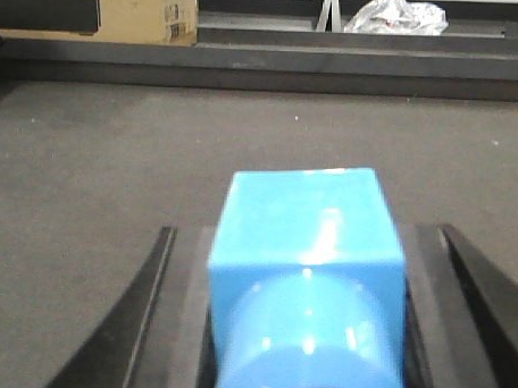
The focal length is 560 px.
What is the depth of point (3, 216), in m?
0.608
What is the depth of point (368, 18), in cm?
161.2
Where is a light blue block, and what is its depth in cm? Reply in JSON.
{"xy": [308, 260], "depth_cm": 8.5}
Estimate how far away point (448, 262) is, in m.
0.098
